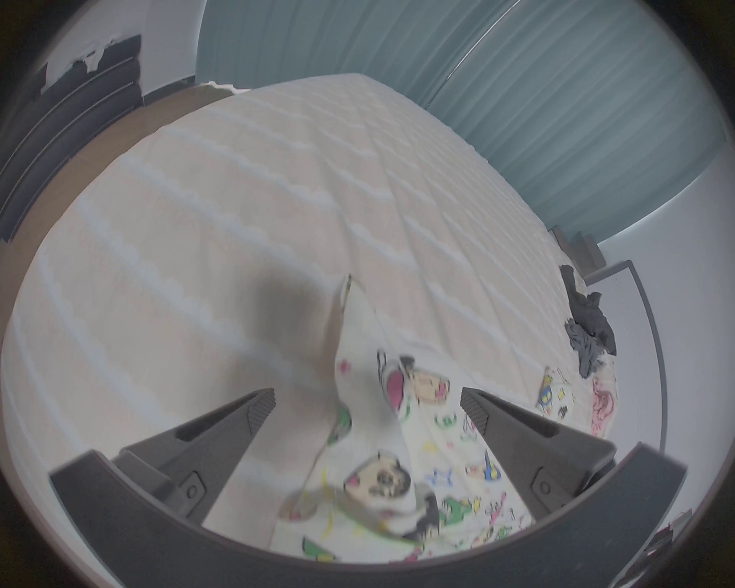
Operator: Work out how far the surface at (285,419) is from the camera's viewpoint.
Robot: 12 cm
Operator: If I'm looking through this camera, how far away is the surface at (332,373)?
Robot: 14 cm
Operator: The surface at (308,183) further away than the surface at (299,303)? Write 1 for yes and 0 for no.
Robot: 1
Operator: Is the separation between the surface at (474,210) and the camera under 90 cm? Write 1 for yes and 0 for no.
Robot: 1
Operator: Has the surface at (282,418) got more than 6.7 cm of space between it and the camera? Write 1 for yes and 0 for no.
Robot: 1
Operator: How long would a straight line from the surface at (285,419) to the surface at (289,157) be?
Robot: 27 cm
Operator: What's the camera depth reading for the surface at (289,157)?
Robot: 20 cm
